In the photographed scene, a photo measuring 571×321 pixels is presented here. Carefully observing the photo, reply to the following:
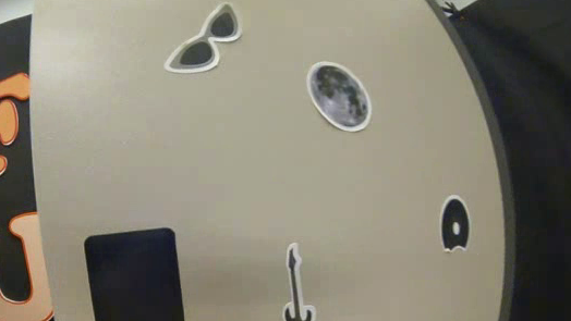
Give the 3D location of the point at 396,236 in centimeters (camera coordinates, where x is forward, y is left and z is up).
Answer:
(19.6, -6.6, -4.5)

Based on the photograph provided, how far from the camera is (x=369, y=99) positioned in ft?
0.69

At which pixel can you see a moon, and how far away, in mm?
[339, 96], 201 mm

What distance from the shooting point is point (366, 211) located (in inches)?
7.52

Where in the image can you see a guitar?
(298, 312)

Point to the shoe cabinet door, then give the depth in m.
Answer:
(255, 195), 0.167 m

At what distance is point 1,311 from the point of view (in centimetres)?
53.2

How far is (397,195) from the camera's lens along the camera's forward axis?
20.2 cm

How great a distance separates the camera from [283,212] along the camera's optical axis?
0.17 m

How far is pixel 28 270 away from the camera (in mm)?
570

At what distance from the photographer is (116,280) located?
10.1cm

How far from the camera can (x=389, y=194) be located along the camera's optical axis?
0.656 feet
